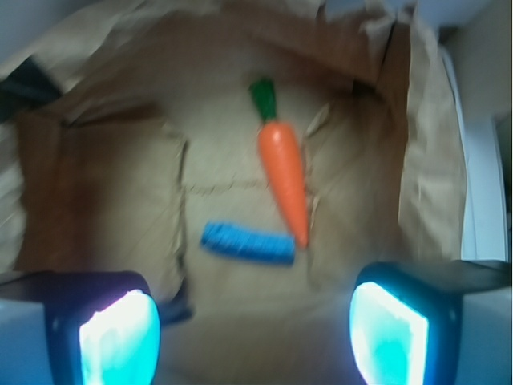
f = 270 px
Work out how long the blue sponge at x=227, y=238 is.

6.6 cm

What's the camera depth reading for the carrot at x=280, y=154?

19.2 cm

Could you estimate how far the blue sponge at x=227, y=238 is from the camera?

18.8 cm

